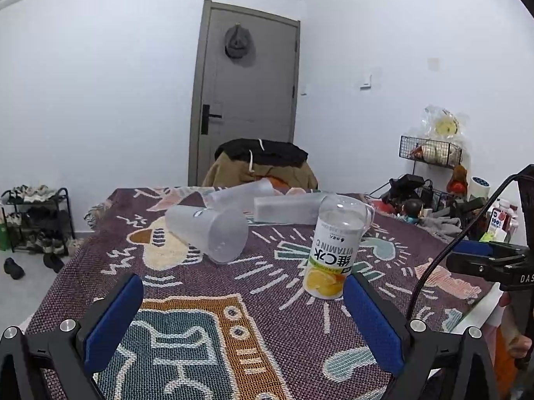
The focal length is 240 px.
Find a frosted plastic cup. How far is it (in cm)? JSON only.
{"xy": [219, 232], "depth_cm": 34.2}
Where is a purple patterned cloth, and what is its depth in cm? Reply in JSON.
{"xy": [309, 339], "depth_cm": 21.6}
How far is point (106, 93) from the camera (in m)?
1.44
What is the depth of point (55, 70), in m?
1.21
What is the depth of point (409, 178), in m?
0.63
